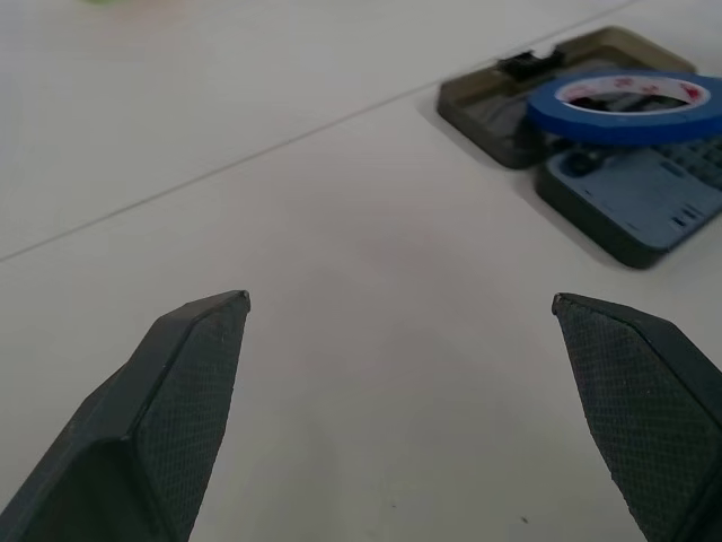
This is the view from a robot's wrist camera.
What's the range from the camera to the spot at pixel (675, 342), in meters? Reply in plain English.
In camera coordinates, the spot at pixel (675, 342) has a depth of 0.071m.
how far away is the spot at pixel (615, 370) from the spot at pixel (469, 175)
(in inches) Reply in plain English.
The spot at pixel (469, 175) and the spot at pixel (615, 370) sit about 7.8in from each other.
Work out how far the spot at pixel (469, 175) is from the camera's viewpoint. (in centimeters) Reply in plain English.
The z-distance from the camera to the spot at pixel (469, 175) is 26.1cm.
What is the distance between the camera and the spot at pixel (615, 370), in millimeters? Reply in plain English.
The depth of the spot at pixel (615, 370) is 78mm.
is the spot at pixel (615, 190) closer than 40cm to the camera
yes
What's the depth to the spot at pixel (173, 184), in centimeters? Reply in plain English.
The spot at pixel (173, 184) sits 24.1cm from the camera.
